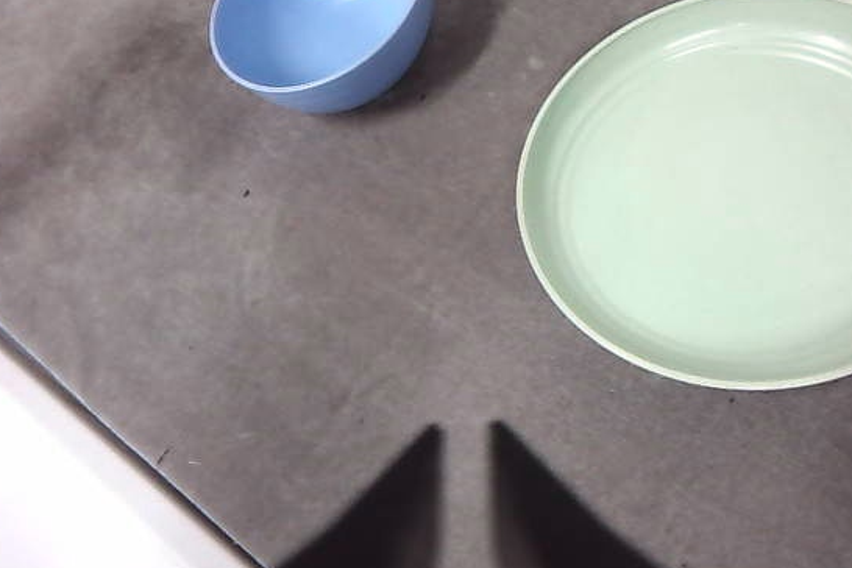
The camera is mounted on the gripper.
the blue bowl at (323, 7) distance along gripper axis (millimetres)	380
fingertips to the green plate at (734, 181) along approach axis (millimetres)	222
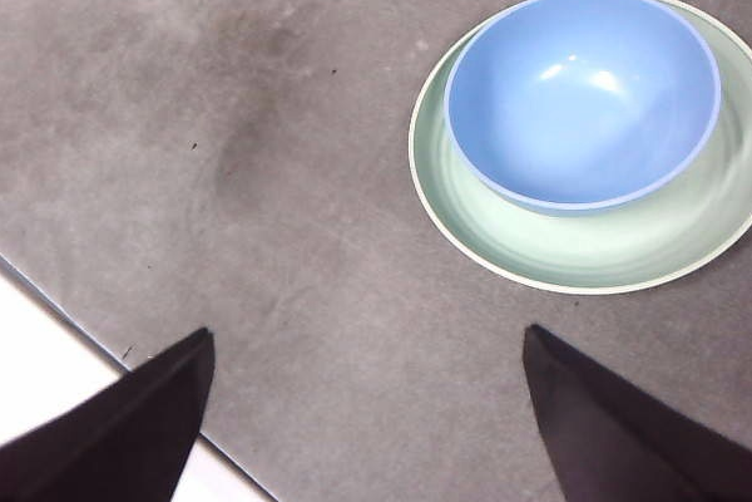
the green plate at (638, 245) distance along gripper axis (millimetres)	177
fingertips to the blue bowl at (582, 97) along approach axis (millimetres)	255
